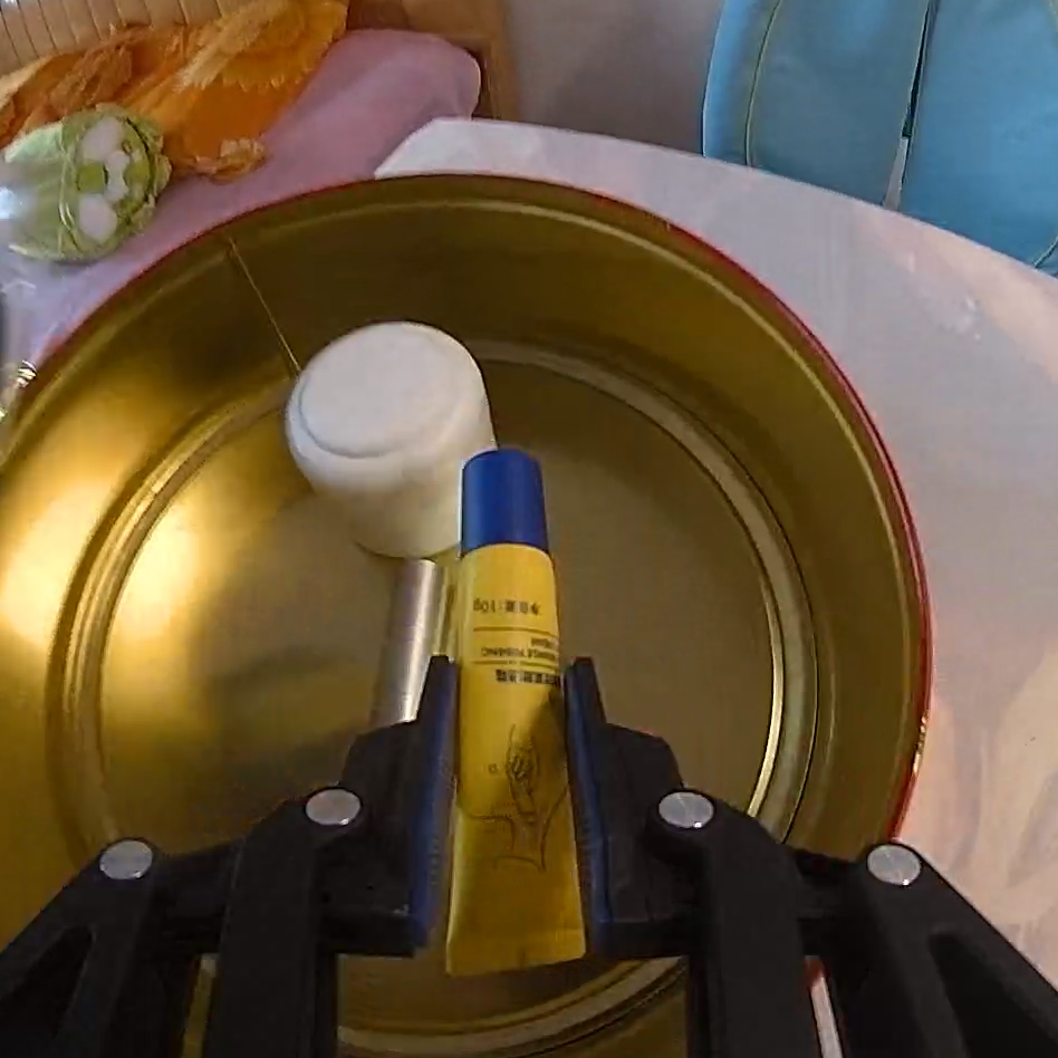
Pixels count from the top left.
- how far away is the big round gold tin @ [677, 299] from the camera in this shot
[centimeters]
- 19.3 cm
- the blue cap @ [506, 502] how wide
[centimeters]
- 1.7 cm
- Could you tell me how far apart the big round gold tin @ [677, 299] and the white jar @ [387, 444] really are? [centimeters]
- 9.5 cm
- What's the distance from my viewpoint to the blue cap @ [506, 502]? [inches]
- 5.4 in
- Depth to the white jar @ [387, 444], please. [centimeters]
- 17.8 cm
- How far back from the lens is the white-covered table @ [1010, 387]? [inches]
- 9.3 in
